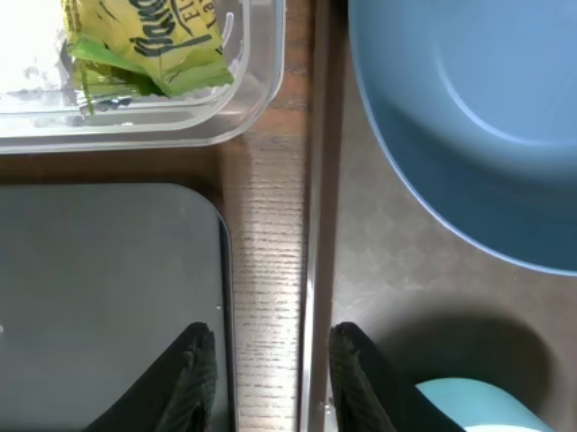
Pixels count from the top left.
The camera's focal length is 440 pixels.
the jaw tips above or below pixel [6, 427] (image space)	Above.
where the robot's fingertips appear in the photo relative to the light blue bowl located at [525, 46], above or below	Below.
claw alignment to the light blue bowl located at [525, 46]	Right 11.3 centimeters / up 4.5 centimeters.
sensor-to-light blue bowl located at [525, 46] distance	19.0 centimeters.
